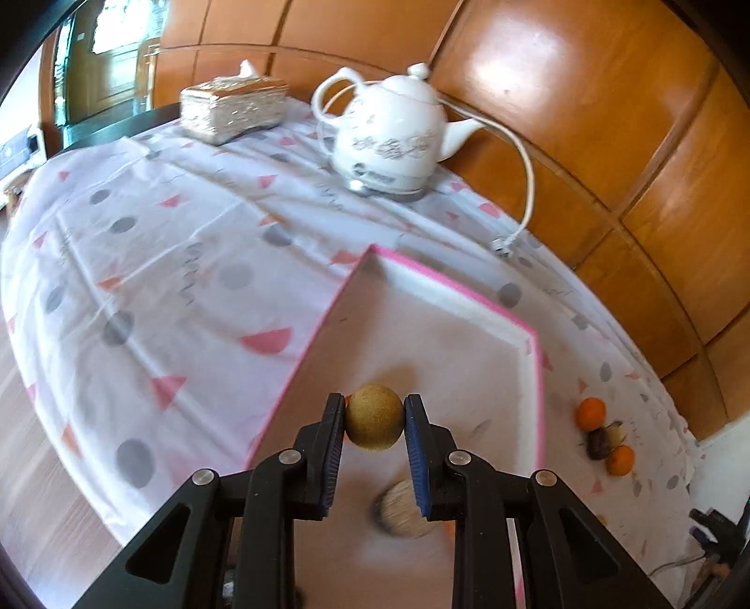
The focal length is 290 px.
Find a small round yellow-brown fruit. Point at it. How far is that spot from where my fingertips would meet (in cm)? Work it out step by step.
Where the fingertips would meet: pixel (372, 401), depth ≈ 13.1 cm
Small round yellow-brown fruit: pixel (373, 416), depth ≈ 10.3 cm
Ahead = object depth − fingertip depth = 10.3 − 13.1 = -2.8 cm
Right of the fingertips ≈ 0.1 cm
Down from the fingertips ≈ -0.1 cm
Distance = √(ahead² + right² + down²) = √((-2.8)² + 0.1² + (-0.1)²) = 2.8 cm
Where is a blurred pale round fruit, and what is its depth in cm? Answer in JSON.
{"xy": [399, 508], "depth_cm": 13.3}
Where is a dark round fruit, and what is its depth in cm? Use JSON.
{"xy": [598, 443], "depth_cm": 23.3}
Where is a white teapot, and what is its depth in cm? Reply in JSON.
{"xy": [391, 140], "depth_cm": 29.9}
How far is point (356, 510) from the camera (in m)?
0.148
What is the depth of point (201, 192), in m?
0.265
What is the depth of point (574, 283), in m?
0.407
